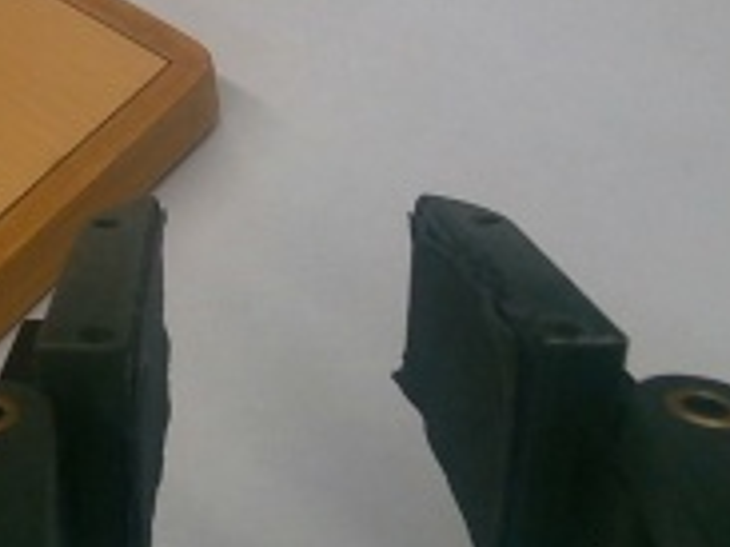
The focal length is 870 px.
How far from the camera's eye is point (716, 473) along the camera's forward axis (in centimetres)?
6.7

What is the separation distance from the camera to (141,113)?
0.584ft

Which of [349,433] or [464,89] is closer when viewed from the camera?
[349,433]

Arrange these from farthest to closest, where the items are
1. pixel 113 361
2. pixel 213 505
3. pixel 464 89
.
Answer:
pixel 464 89
pixel 213 505
pixel 113 361

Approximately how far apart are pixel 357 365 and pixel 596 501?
0.326 feet

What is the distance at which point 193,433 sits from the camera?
16.9cm

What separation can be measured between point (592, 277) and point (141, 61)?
0.349 ft

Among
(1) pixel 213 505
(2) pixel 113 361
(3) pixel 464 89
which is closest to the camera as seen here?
(2) pixel 113 361

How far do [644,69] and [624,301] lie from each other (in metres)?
0.064

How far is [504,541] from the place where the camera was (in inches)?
3.25

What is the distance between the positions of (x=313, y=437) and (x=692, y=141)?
110 millimetres

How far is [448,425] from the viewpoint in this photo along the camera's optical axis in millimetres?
92

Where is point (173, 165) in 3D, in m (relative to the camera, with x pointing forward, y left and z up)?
(0.193, 0.044, 0.024)

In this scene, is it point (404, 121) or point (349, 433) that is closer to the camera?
point (349, 433)

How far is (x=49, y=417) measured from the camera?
0.064m

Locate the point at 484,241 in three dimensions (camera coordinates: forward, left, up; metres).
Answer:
(0.092, -0.012, 0.003)

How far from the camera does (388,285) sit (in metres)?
0.186

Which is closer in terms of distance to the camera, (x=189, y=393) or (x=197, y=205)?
(x=189, y=393)

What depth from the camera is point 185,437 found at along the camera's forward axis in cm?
16.8

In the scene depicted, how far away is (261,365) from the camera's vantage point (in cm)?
17.6

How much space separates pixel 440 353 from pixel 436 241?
0.039 ft

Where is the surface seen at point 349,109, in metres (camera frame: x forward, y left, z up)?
(0.210, 0.004, 0.039)
